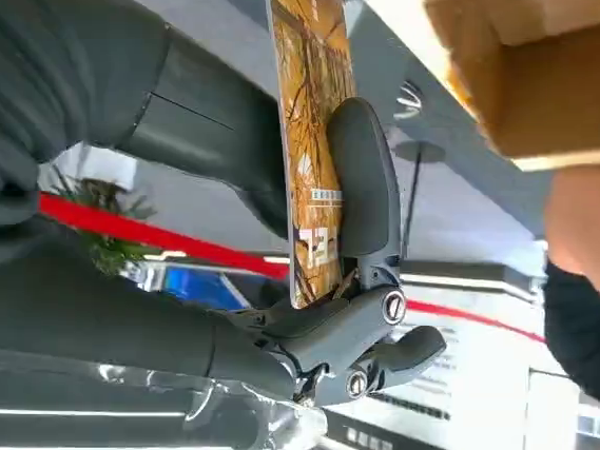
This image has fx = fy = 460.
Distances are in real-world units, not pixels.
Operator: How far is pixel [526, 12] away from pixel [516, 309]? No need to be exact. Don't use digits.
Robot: Four hundred seventy-one centimetres
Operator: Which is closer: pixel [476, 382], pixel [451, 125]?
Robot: Pixel [451, 125]
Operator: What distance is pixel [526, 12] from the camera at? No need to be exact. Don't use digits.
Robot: Twenty centimetres
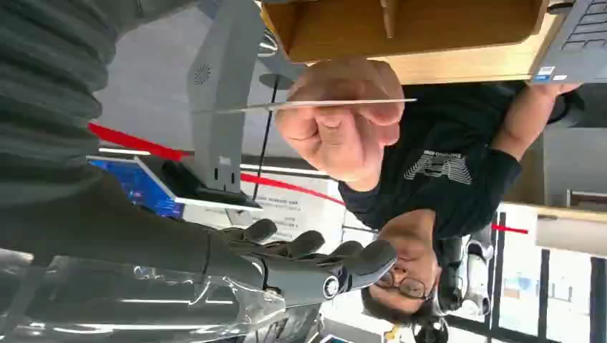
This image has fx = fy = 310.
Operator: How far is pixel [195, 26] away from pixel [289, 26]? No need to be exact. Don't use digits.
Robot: One hundred seventy-one centimetres
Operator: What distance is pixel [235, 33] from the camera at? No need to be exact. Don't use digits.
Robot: One hundred twenty-nine centimetres
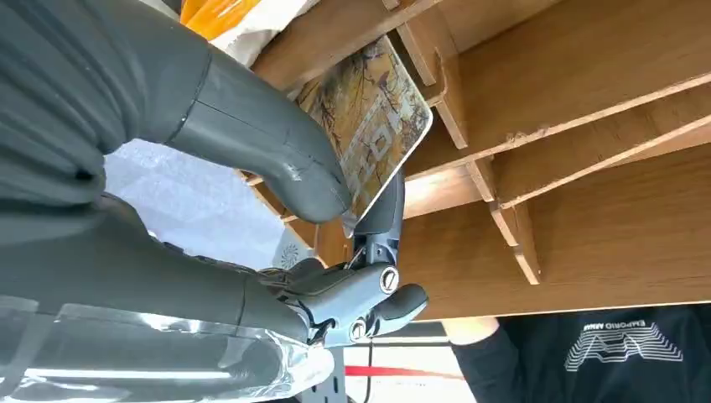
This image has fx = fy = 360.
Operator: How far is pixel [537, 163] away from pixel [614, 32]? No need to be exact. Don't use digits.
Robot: Five centimetres
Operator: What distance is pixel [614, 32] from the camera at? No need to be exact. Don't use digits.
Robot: Eleven centimetres
